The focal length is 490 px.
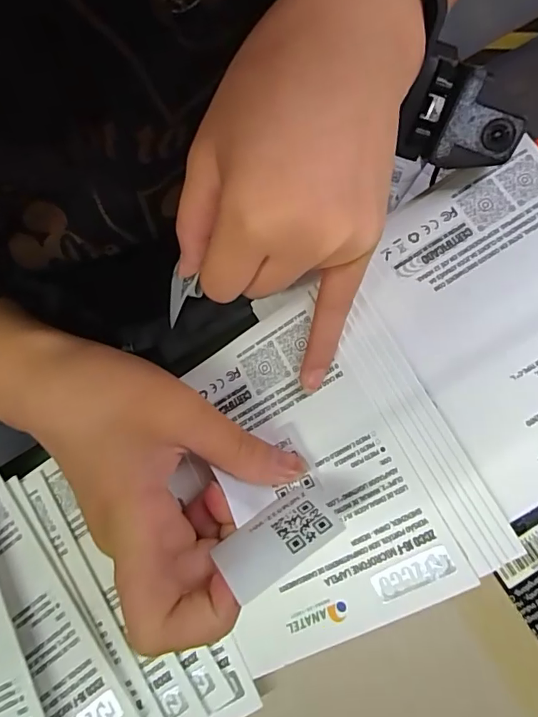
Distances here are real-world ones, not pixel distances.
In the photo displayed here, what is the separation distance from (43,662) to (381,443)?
15.6 centimetres

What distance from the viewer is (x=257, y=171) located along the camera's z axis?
0.452ft

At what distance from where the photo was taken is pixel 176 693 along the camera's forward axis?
187 mm

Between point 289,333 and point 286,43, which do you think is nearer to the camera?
point 286,43

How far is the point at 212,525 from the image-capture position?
0.596 ft

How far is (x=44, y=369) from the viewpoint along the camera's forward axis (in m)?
0.173

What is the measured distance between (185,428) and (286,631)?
0.297ft

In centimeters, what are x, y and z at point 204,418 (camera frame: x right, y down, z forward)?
(-2.2, 2.1, 17.0)

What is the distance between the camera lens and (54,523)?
204 mm

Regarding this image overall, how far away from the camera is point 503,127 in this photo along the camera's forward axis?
6.83 inches

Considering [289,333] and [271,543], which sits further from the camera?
[289,333]

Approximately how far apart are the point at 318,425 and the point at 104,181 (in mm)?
150

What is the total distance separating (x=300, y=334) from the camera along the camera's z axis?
0.193m

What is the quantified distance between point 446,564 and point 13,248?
26.0 centimetres

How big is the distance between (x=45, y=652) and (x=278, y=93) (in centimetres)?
21.7

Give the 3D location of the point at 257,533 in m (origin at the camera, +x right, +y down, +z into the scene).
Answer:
(-0.004, 0.058, 0.161)

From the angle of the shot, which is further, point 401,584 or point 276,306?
point 276,306

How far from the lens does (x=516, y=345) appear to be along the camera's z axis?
0.183 metres

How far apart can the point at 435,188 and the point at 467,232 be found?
2.3cm

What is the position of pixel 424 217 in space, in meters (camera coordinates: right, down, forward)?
(0.063, -0.057, 0.198)

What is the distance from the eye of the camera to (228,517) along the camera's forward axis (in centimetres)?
17.2
